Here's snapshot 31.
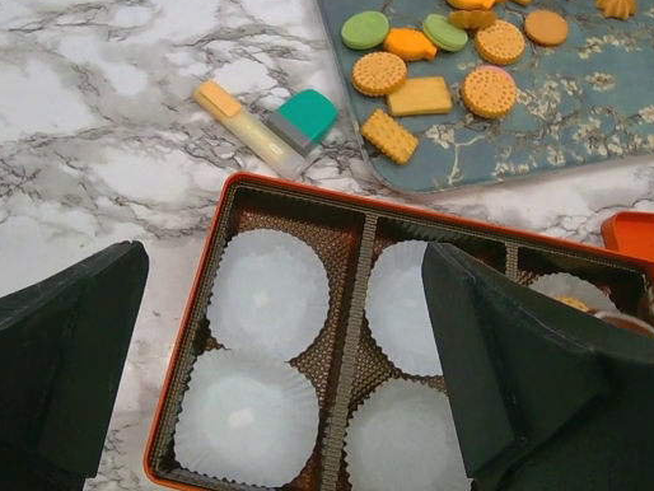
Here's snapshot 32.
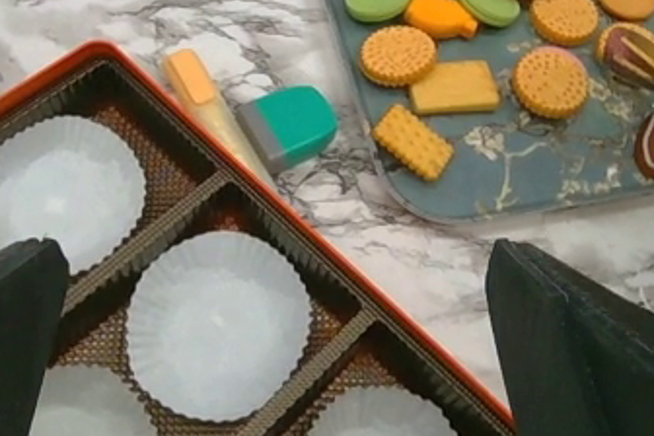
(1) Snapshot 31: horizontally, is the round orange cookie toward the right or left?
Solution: Right
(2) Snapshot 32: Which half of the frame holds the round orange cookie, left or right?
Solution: Right
